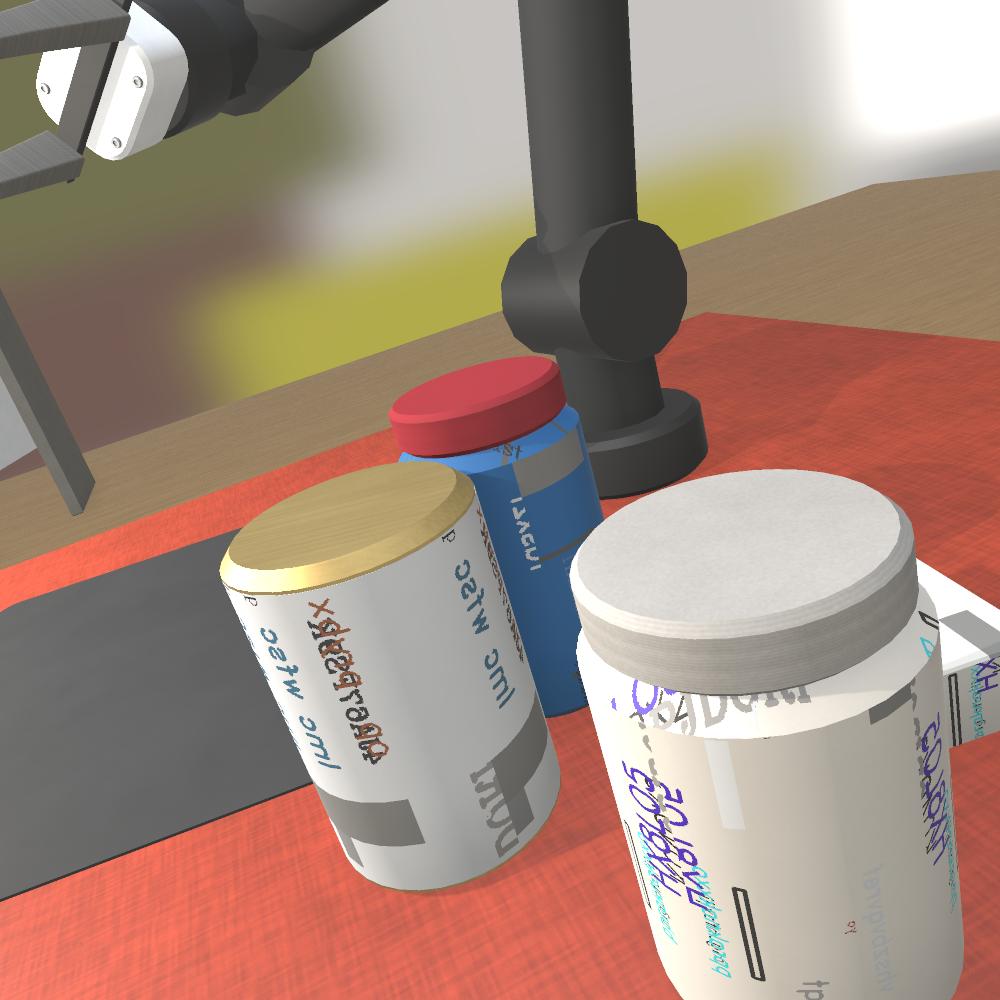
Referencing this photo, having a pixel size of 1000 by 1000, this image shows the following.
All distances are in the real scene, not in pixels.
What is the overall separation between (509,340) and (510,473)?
3962 mm

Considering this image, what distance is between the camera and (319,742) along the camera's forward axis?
219 mm

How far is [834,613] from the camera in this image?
128 mm

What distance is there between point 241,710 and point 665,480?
0.247 meters

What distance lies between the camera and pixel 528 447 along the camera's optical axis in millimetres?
255

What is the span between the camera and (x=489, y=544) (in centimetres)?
23.0

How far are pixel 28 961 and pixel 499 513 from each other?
0.205 metres

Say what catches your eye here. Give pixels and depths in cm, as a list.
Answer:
- can (399, 671): 20.6 cm

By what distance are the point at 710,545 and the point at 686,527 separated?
0.010 m

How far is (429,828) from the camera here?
0.224 meters

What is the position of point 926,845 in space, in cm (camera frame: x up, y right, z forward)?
(-6.3, 7.8, 14.9)

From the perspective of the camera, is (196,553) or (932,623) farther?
(196,553)

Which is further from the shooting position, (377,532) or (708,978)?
(377,532)

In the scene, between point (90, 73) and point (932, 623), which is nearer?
point (932, 623)

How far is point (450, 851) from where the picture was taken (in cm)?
22.8

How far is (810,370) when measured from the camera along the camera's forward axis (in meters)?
0.571

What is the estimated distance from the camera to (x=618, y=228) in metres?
0.408

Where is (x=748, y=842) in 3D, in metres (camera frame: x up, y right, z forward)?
(-0.061, 0.044, 0.144)
